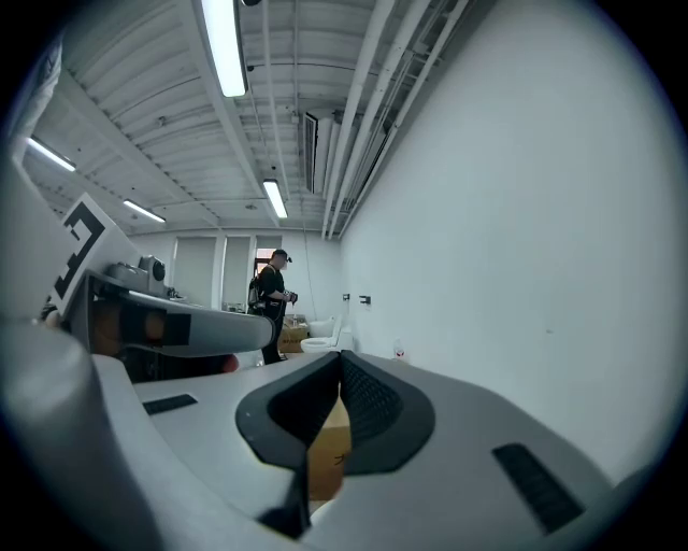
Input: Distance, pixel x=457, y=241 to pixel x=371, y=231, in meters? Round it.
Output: 1.3 m
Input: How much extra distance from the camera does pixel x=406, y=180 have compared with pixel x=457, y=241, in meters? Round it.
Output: 0.4 m
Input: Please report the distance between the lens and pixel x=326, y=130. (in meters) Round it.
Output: 1.2 m
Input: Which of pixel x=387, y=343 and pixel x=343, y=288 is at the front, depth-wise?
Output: pixel x=387, y=343
